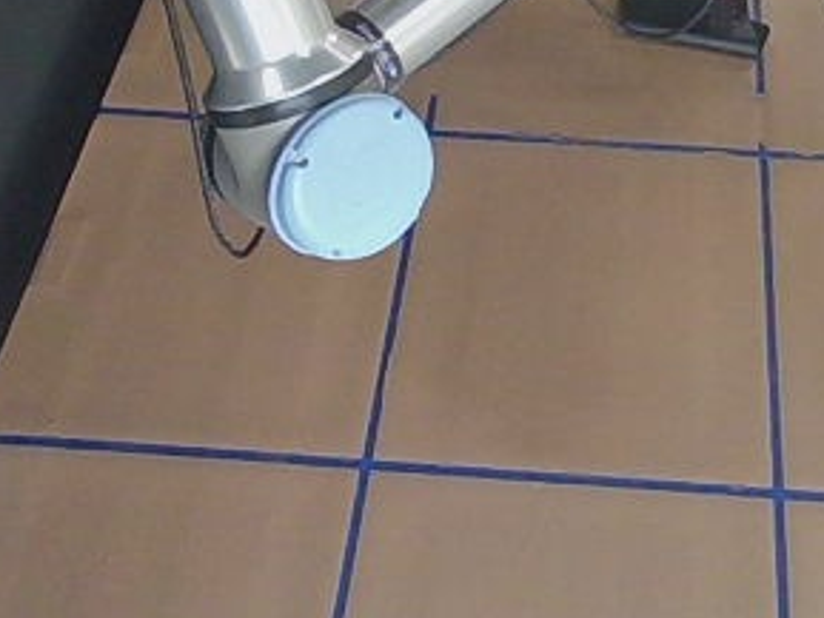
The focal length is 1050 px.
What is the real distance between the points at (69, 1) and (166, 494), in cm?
69.8
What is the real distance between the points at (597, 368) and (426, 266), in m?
0.221
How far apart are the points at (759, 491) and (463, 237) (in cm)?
41.4
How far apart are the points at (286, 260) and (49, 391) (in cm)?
26.4
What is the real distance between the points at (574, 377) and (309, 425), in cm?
26.8
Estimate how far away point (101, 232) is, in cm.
117.6
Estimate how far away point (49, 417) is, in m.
1.053
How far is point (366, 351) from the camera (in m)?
1.092
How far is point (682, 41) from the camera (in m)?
1.329
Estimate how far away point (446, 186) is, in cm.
121.2
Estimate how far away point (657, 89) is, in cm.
129.5
